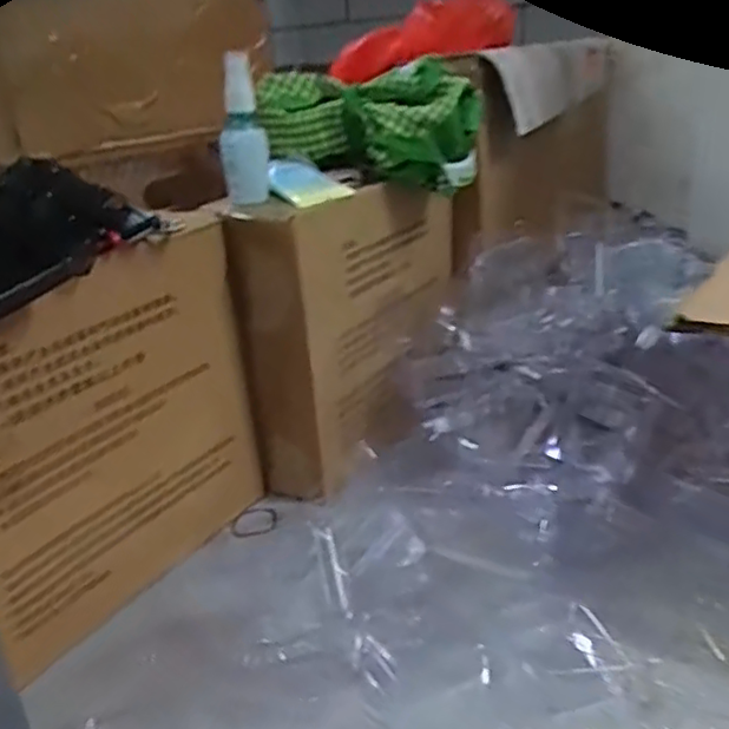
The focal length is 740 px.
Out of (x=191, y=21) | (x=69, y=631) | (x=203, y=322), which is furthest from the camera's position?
(x=191, y=21)

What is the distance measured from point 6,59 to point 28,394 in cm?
35.8

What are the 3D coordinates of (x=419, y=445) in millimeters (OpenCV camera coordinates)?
(53, 78, 707)

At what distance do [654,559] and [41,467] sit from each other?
0.47m

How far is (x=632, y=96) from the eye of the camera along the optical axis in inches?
38.04

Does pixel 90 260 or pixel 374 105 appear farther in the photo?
pixel 374 105

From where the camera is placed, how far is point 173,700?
49.3cm

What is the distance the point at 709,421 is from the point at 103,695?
0.56 m

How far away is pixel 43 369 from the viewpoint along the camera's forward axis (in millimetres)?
500

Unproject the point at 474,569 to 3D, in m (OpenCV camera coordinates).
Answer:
(0.084, 0.157, 0.564)

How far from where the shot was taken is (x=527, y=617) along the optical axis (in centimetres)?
53.3

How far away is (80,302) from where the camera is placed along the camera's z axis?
0.51 m

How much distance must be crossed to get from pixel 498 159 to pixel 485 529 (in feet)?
1.30

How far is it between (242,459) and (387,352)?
0.18m

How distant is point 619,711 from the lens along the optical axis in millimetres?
464

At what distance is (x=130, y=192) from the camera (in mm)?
787

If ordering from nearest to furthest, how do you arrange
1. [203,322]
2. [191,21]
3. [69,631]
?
[69,631] < [203,322] < [191,21]

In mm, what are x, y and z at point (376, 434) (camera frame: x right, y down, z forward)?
(13, 72, 755)

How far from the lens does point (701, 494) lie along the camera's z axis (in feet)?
2.10

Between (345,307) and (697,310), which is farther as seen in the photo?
(345,307)

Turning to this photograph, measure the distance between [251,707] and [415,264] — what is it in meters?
0.45

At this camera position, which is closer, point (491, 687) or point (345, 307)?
point (491, 687)

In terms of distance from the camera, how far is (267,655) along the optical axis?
513 mm
